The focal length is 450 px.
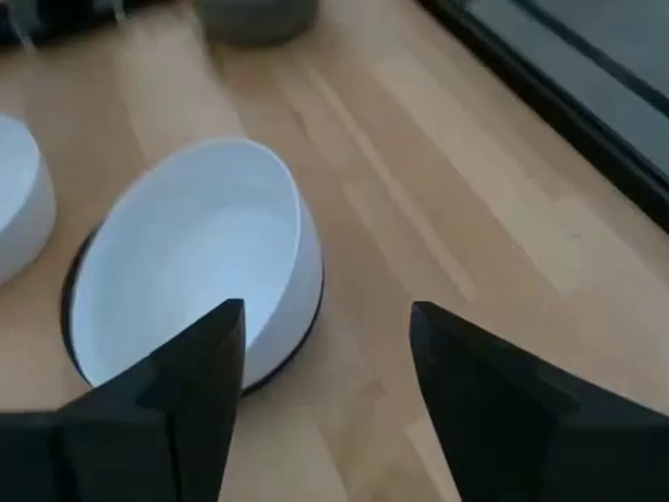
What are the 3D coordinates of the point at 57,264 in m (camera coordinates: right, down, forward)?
(-0.215, 0.010, 0.330)

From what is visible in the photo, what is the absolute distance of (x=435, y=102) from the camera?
42.5 centimetres

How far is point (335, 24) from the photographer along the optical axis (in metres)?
0.495

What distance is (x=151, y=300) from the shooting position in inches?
11.18

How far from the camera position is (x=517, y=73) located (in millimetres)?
429

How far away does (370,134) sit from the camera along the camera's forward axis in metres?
0.404

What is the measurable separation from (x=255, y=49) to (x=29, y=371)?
37.1 centimetres

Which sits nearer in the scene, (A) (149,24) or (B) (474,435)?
(B) (474,435)

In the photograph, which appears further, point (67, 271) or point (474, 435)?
point (67, 271)

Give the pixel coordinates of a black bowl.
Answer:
(305, 328)

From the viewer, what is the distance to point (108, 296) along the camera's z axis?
26.5 centimetres

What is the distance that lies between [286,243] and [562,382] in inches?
8.35

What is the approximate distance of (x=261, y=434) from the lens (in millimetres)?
267

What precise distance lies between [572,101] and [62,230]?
1.445ft

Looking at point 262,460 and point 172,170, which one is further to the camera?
point 172,170

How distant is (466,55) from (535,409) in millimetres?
464

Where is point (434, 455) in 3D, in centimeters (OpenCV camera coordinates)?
(5.7, 11.7, 26.4)

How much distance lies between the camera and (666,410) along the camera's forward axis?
27.9 centimetres
